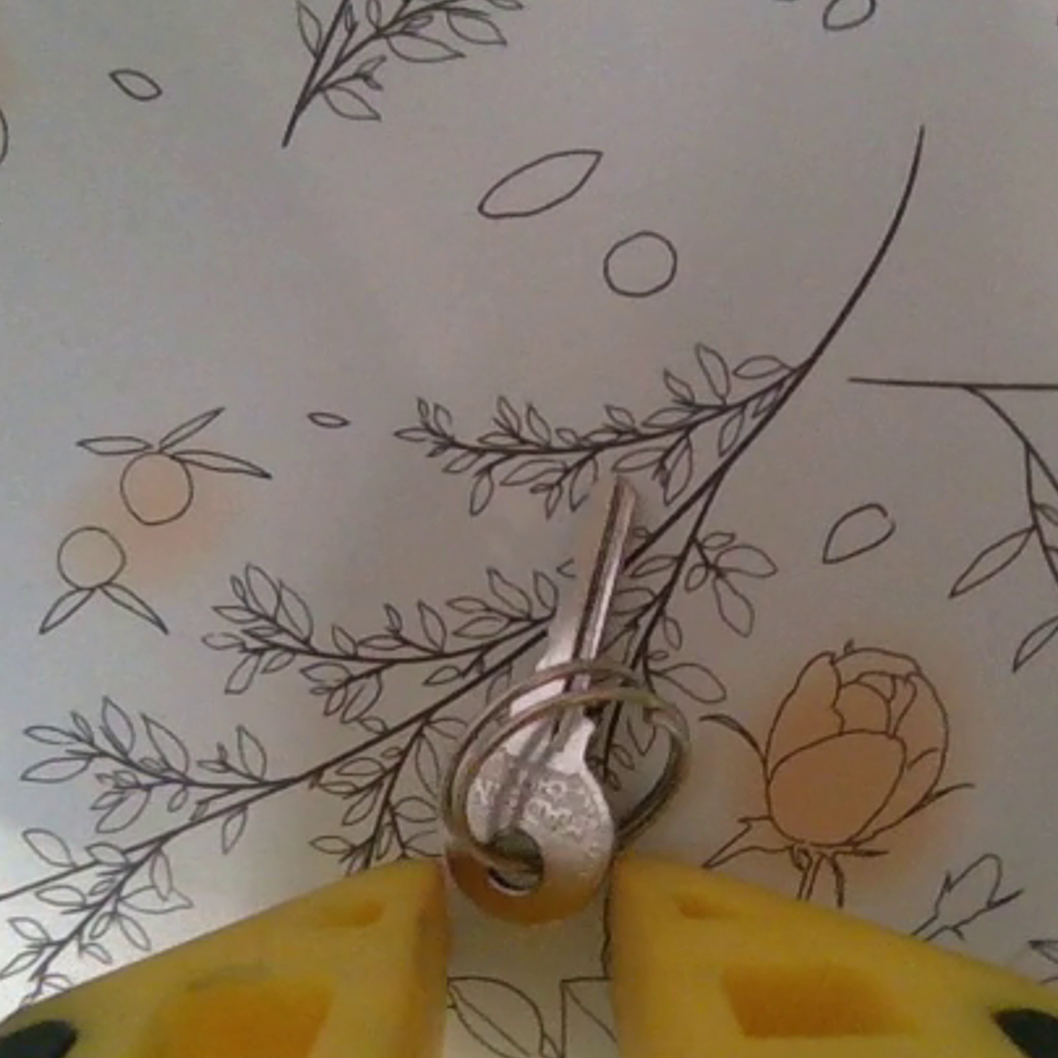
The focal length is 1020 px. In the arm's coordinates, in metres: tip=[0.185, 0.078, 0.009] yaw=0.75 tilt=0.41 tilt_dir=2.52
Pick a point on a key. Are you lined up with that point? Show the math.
Key: at (557, 758)
Going straight down, the gripper lands at: (529, 910)
Error right in the image ≈ 0.004 m
Error up in the image ≈ 0.014 m
Image right, in the arm's axes = (cos(yaw), sin(yaw)) = (cos(0.75), sin(0.75)) = (0.732, 0.682)
Image up, in the arm's axes = (-sin(yaw), cos(yaw)) = (-0.682, 0.732)
Move = error right · image right + error up · image up = 0.004 · (0.732, 0.682) + 0.014 · (-0.682, 0.732) = (-0.007, 0.013) m
Goal = tip + move = (0.185, 0.078) + (-0.007, 0.013) = (0.178, 0.091) m
Length of the move = √((-0.007)² + 0.013²) = 0.015 m
Lined up (within 0.02 m)? 0.015 < 0.02, so yes
